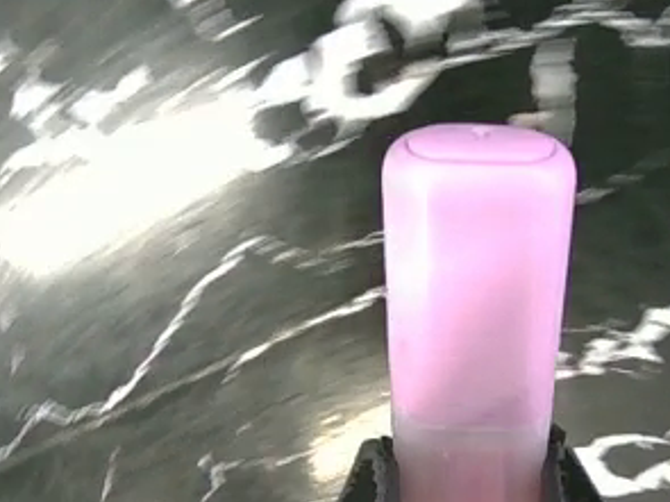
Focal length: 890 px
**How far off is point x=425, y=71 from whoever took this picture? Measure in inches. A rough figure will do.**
8 in

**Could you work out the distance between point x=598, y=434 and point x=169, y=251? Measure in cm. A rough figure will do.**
12 cm

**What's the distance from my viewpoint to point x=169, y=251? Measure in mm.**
220 mm

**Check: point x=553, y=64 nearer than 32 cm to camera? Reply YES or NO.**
YES

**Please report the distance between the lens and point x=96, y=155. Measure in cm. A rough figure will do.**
21 cm

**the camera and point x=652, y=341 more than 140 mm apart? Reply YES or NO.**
YES

